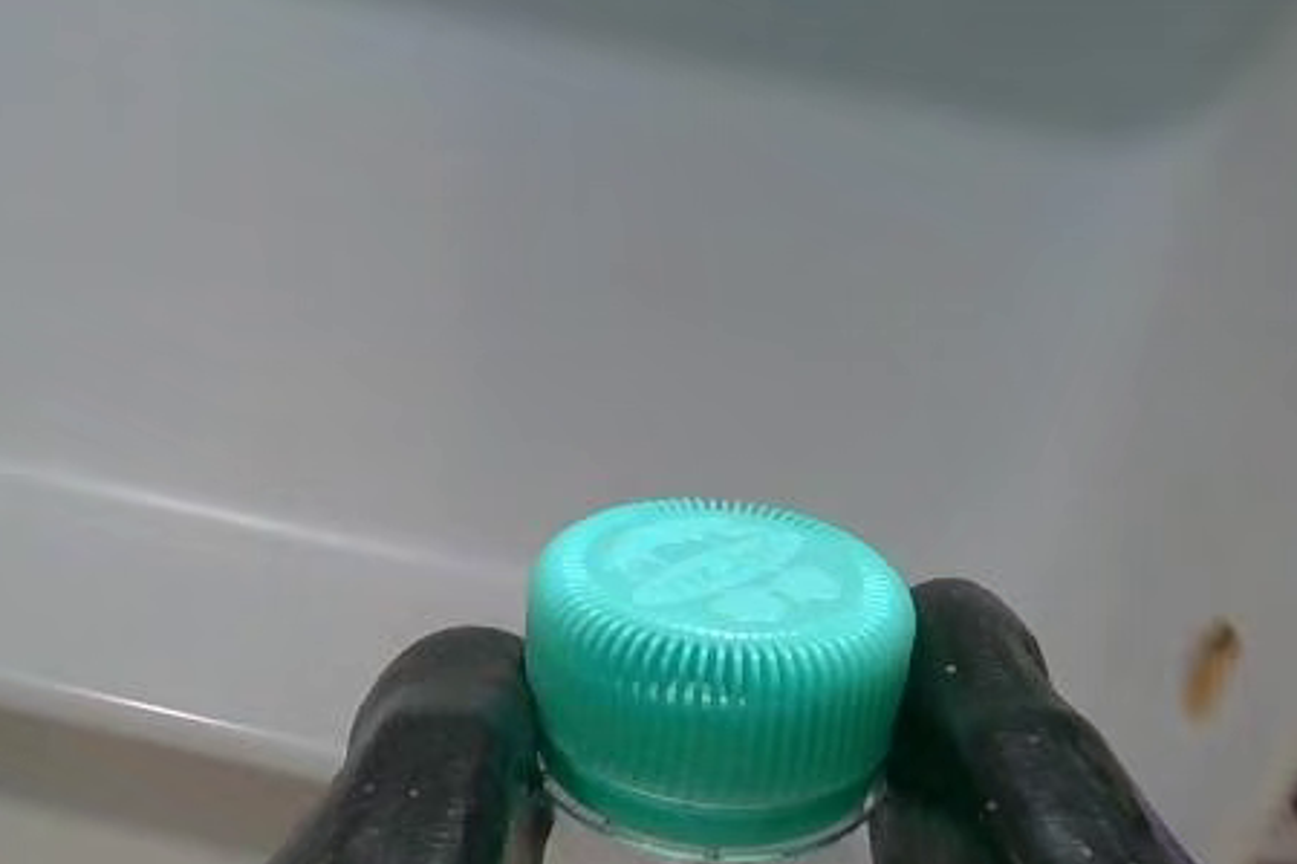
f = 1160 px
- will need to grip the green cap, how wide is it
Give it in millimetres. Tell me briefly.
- That'd be about 28 mm.
